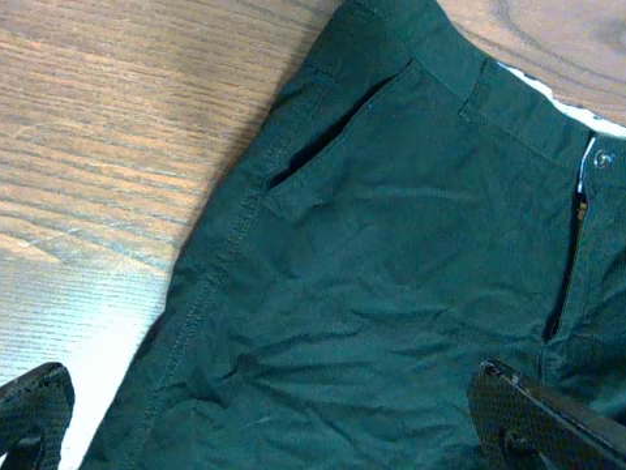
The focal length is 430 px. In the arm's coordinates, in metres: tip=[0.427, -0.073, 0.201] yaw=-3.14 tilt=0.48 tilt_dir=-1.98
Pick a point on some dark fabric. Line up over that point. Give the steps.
Dark fabric: at (378, 269)
Spot straight below the gripper: (212, 277)
Offset right in the picture ≈ 0.126 m
Offset up in the picture ≈ 0.004 m
Picture right, in the arm's axes = (cos(yaw), sin(yaw)) = (cos(-3.14), sin(-3.14)) = (-1.000, -0.002)
Picture up, in the arm's axes = (-sin(yaw), cos(yaw)) = (0.002, -1.000)
Move = offset right × picture right + offset up × picture up = 0.126 × (-1.000, -0.002) + 0.004 × (0.002, -1.000) = (-0.126, -0.004) m
Goal = tip + move = (0.427, -0.073) + (-0.126, -0.004) = (0.301, -0.077) m
Length of the move = √((-0.126)² + (-0.004)²) = 0.126 m
Lined up before moving (within 0.02 m)? 0.126 ≥ 0.02, so no
